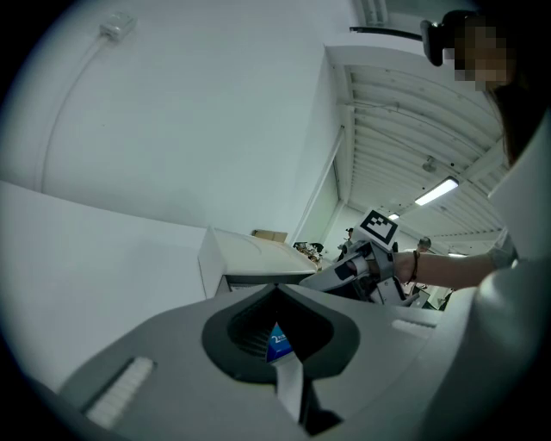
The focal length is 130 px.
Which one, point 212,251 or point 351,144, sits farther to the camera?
point 351,144

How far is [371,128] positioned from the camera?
56.58 inches

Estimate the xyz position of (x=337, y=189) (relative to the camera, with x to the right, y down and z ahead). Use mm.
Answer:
(1854, -918, 3627)

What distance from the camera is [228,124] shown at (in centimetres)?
46.0

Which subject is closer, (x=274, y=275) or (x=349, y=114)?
(x=274, y=275)

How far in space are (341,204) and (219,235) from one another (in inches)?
207.45

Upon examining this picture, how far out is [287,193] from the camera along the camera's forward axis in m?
1.11

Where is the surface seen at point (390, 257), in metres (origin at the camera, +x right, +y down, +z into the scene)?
(0.167, 0.056, 0.148)

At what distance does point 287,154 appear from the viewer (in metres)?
0.88

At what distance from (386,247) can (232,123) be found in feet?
2.15

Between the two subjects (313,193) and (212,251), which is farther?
(313,193)

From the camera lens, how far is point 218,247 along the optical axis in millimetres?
185

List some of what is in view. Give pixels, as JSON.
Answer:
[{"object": "package", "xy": [277, 342]}]

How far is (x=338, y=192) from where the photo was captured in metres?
4.02

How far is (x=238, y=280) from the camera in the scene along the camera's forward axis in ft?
0.53

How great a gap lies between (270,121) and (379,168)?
273.3cm

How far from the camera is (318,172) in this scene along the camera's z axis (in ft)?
5.03

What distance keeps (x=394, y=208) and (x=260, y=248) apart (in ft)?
16.05
